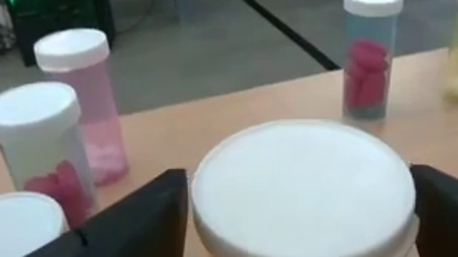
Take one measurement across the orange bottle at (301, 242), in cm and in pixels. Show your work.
Actual span: about 3.9 cm
Edges: (203, 242), (413, 242)
Span in the image = 413 - 203 = 210 px
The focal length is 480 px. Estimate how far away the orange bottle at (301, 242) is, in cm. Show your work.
Depth = focal length * actual span / span in the image = 480 * 3.9 / 210 = 8.9 cm
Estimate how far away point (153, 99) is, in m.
2.060
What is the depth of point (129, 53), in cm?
250.0
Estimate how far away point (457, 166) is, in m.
0.203
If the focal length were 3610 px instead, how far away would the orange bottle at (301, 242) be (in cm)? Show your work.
Depth = focal length * actual span / span in the image = 3610 * 3.9 / 210 = 67.0 cm
